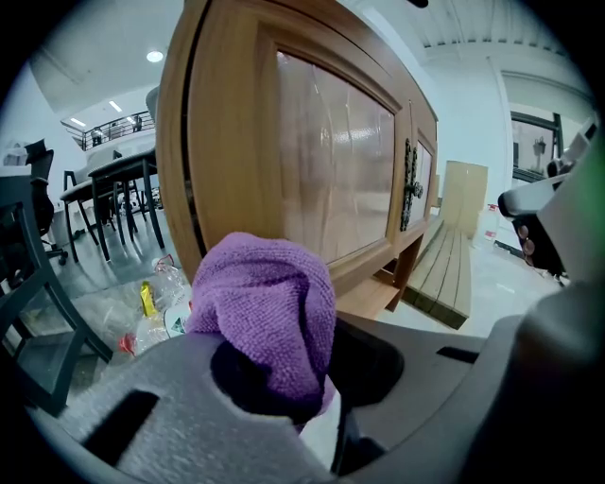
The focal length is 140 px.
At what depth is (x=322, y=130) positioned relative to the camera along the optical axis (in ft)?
0.305

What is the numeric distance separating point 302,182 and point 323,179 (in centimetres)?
2.1

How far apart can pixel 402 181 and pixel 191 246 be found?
0.251 meters

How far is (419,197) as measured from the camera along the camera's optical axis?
0.195 metres

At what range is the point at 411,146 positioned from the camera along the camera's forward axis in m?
0.169

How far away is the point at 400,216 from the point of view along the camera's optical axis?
20.3 cm

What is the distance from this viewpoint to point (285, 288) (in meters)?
0.071

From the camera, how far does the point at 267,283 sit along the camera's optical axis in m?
0.072

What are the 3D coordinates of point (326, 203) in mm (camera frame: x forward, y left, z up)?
(117, -21, 30)

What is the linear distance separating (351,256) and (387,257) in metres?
0.100

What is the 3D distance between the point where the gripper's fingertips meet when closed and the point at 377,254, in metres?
0.135

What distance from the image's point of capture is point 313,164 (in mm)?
98

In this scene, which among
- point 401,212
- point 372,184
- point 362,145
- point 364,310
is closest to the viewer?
point 362,145

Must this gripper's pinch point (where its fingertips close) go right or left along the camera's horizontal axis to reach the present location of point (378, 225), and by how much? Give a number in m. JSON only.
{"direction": "right", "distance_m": 0.097}

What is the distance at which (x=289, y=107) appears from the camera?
74 millimetres

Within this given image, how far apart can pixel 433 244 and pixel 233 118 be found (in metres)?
1.425

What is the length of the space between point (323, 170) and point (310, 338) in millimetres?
115

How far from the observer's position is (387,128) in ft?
0.442

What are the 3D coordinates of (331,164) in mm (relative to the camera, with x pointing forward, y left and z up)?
(107, -24, 62)

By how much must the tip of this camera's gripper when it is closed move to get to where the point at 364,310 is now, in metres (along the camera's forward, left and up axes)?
(0.336, -0.210, -0.195)

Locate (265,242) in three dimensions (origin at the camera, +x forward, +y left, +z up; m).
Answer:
(0.077, 0.020, -0.002)

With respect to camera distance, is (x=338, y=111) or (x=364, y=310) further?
(x=364, y=310)

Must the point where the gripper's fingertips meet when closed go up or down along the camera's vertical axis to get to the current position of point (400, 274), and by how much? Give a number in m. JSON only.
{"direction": "down", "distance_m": 0.086}

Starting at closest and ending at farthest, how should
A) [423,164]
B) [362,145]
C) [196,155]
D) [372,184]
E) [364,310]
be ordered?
1. [196,155]
2. [362,145]
3. [372,184]
4. [423,164]
5. [364,310]

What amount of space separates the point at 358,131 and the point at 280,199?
0.106 meters

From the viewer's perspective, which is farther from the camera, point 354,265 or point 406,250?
point 406,250

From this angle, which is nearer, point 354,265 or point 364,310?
point 354,265
